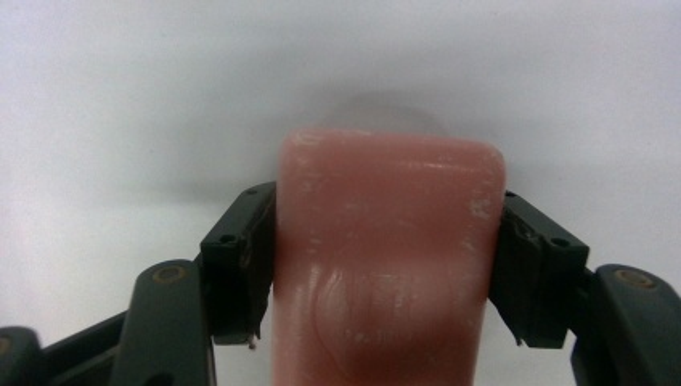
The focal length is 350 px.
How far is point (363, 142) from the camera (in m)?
0.065
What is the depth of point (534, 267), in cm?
6.6
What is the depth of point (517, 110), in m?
0.103
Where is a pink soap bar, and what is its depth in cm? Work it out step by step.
Pixel: (391, 197)
Edge pixels: (277, 256), (490, 265)
Size in the image = sqrt((490 - 277)**2 + (265 - 256)**2) = 213 px
Actual size ~ 4.3 cm
Depth = focal length * actual size / size in the image = 350 * 4.3 / 213 = 7.1 cm
